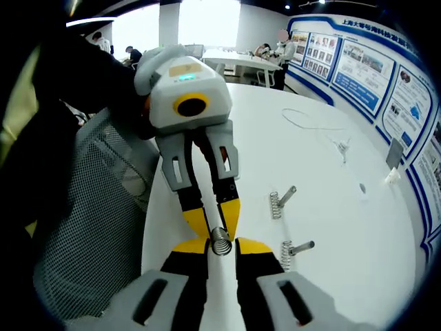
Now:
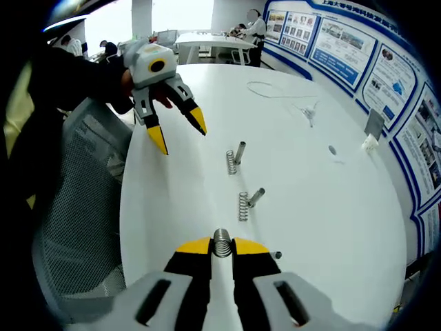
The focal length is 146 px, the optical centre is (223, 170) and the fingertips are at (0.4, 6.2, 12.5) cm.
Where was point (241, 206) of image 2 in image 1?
[284, 255]
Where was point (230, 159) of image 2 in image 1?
[273, 201]
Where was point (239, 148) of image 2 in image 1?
[287, 193]
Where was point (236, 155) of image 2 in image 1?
[282, 198]
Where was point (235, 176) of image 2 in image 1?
[278, 221]
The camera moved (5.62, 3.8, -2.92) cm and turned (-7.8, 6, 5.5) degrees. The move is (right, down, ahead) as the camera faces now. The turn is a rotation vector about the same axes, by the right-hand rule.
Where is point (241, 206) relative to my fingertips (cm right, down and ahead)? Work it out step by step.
In image 1: (284, 255)
Lens distortion: too large to triangulate
Depth ≈ 25.2 cm
Right of the camera ≈ 3.3 cm
Down from the camera ≈ 6.4 cm
From the fingertips = (right, down, depth) − fingertips = (3.3, 6.4, 25.2) − (0.4, 6.2, 12.5) = (2.9, 0.2, 12.7) cm
Would closing now pinch that exact spot? no
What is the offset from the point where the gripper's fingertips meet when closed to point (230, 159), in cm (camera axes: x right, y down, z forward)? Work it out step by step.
In image 1: (273, 201)
Lens distortion: too large to triangulate
Depth ≈ 29.8 cm
Right of the camera = (x − centre x) × depth ÷ focal length = (230 − 223) × 29.8 ÷ 146 = 1.4 cm
Down from the camera = (y − centre y) × depth ÷ focal length = (159 − 170) × 29.8 ÷ 146 = -2.2 cm
From the fingertips = (right, down, depth) − fingertips = (1.4, -2.2, 29.8) − (0.4, 6.2, 12.5) = (1.0, -8.4, 17.3) cm
Would closing now pinch that exact spot? no
